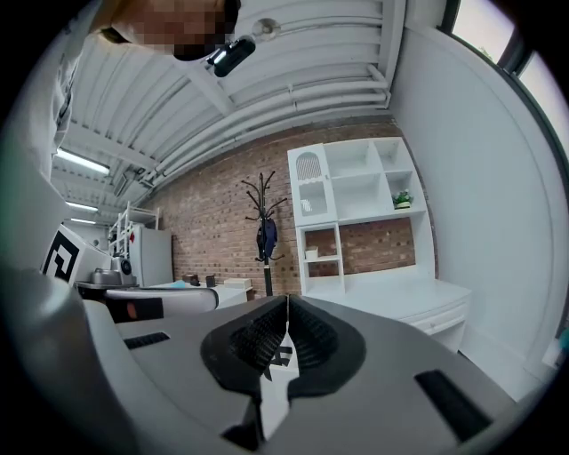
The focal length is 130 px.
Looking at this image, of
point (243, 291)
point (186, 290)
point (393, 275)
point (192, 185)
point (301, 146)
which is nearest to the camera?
point (186, 290)

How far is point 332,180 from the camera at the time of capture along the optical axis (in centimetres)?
97.4

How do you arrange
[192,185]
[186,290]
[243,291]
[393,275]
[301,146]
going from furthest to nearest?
[192,185], [301,146], [243,291], [393,275], [186,290]

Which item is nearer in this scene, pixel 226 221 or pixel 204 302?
pixel 204 302

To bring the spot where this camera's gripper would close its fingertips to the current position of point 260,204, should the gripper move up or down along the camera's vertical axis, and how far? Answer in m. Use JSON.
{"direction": "up", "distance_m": 0.244}

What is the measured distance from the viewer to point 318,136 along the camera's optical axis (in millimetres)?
1356

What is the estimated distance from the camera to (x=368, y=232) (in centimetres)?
110.9

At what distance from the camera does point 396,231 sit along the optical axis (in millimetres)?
1032

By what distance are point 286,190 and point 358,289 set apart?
1.12 m

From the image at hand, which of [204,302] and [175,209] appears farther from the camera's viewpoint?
[175,209]

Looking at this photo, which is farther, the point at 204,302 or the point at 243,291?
the point at 243,291

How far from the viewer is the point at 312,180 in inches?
38.28

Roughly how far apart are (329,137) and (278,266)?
1520 mm

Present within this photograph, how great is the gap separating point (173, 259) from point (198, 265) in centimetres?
70.3

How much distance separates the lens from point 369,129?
1.20 meters

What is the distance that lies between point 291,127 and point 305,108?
0.34 meters

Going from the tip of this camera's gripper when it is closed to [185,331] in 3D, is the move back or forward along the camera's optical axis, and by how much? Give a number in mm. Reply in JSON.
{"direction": "back", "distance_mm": 60}

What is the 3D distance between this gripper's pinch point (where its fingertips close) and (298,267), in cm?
120.3

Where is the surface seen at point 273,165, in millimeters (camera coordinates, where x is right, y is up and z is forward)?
(-157, 725, 1467)

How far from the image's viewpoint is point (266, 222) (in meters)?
1.04

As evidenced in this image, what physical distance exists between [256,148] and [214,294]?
1851 millimetres

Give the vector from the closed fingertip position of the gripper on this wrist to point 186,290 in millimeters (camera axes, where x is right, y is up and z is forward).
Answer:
(-91, -7, -1)

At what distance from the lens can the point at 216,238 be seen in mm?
1584

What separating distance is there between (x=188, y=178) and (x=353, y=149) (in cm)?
247.5

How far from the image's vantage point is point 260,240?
1.03 m

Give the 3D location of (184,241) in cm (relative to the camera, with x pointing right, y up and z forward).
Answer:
(-158.3, -19.9, 178.4)

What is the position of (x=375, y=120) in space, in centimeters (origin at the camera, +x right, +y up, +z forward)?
(106.9, 130.5, 118.6)
